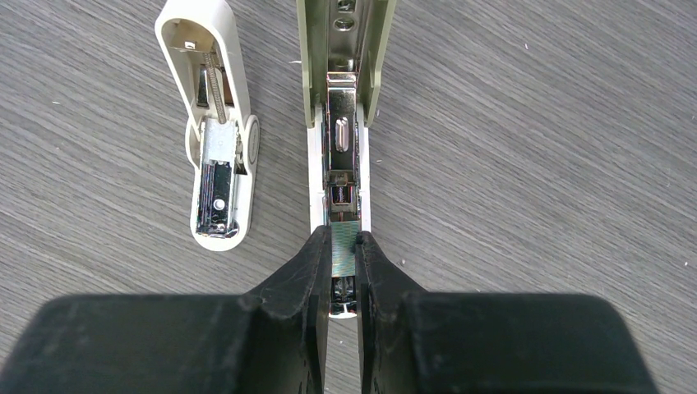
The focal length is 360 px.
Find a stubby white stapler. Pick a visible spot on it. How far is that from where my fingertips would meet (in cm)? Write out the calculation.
Where the fingertips would meet: pixel (343, 238), depth ≈ 14.9 cm
Stubby white stapler: pixel (195, 25), depth ≈ 11.3 cm
Ahead = object depth - fingertip depth = 11.3 - 14.9 = -3.6 cm
Right of the fingertips ≈ -4.7 cm
Down from the fingertips ≈ -7.2 cm
Distance = sqrt(ahead^2 + right^2 + down^2) = sqrt((-3.6)^2 + (-4.7)^2 + (-7.2)^2) = 9.3 cm
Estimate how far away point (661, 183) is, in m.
0.200
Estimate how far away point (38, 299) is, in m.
0.173
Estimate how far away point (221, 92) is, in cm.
14.5
